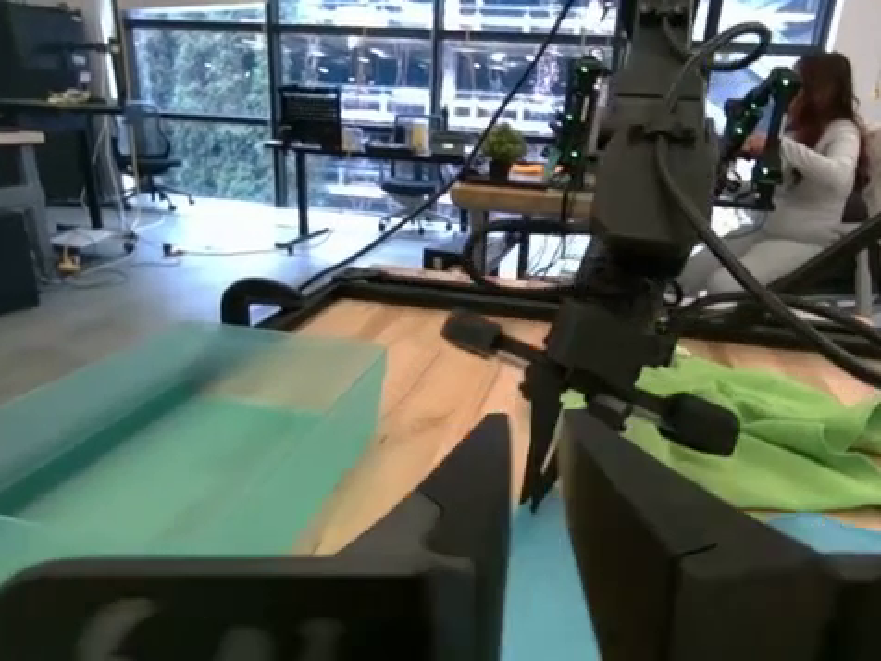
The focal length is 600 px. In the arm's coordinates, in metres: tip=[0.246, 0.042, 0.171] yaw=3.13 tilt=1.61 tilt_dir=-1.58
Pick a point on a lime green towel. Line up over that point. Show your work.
Lime green towel: pixel (800, 467)
Going straight down, the gripper lands: below the picture
Offset right in the picture ≈ 0.231 m
Offset up in the picture ≈ 0.278 m
Picture right, in the arm's axes = (cos(yaw), sin(yaw)) = (cos(3.13), sin(3.13)) = (-1.000, 0.012)
Picture up, in the arm's axes = (-sin(yaw), cos(yaw)) = (-0.012, -1.000)
Move = offset right × picture right + offset up × picture up = 0.231 × (-1.000, 0.012) + 0.278 × (-0.012, -1.000) = (-0.234, -0.275) m
Target = tip + move = (0.246, 0.042) + (-0.234, -0.275) = (0.012, -0.233) m
Distance to move = √((-0.234)² + (-0.275)²) = 0.361 m
Lined up already (within 0.02 m)? 0.361 ≥ 0.02, so no
